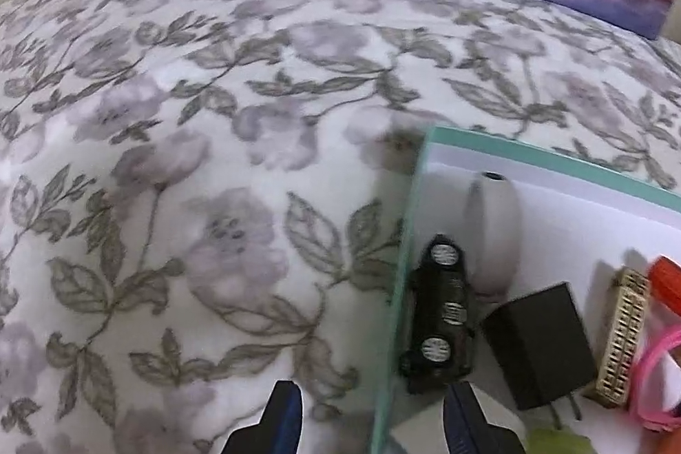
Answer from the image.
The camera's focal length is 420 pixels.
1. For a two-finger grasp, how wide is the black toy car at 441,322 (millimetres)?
The black toy car at 441,322: about 27 millimetres.
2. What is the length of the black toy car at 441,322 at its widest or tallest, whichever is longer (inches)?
It measures roughly 2.7 inches.
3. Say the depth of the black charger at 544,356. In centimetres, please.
I'd say 17.6 centimetres.
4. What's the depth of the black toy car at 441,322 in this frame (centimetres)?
The camera is 17.5 centimetres from the black toy car at 441,322.
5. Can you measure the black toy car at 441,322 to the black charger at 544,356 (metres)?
Best guess: 0.051 metres.
